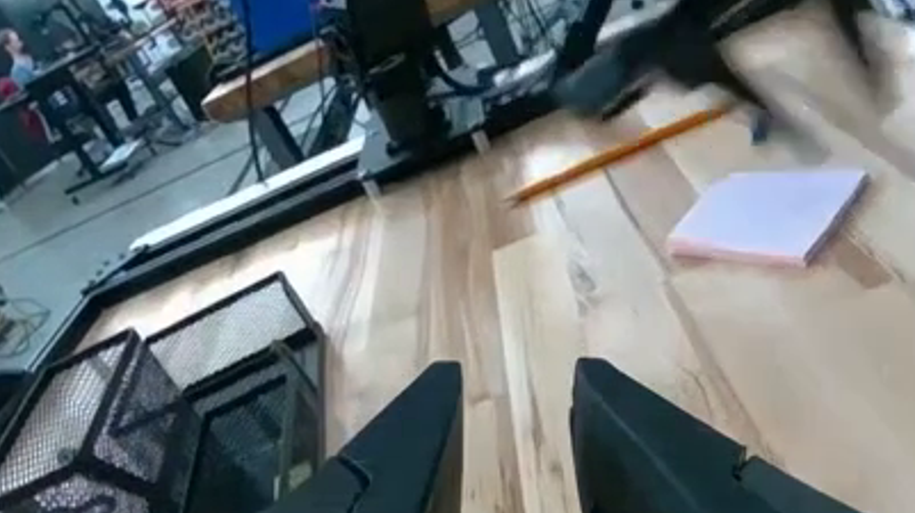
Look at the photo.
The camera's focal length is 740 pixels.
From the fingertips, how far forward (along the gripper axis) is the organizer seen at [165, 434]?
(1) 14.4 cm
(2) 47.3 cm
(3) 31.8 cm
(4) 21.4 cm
4
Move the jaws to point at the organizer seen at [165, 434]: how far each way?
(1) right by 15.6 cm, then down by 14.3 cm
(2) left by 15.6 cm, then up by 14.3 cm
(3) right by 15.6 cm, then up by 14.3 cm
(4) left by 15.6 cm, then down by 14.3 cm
4
